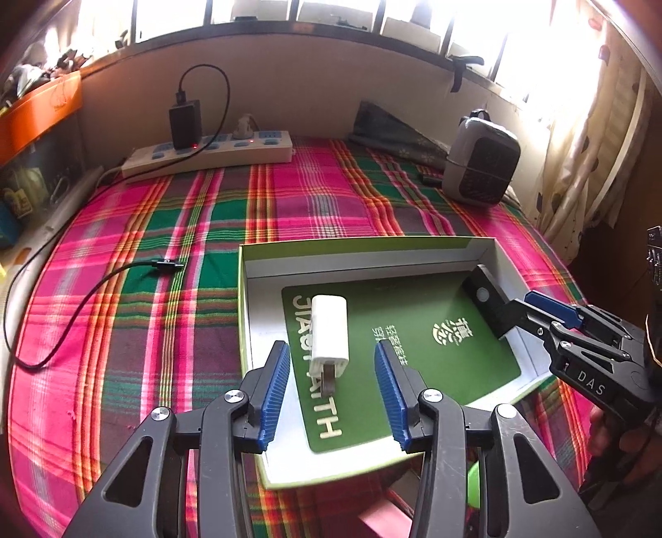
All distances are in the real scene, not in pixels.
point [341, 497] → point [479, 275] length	20.2 centimetres.
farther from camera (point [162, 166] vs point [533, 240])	Point [533, 240].
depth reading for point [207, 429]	6.0 centimetres.
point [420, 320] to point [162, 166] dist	35.9 centimetres.
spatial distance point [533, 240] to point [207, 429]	48.1 centimetres.
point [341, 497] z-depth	10.6 centimetres.
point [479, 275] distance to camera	19.9 centimetres.
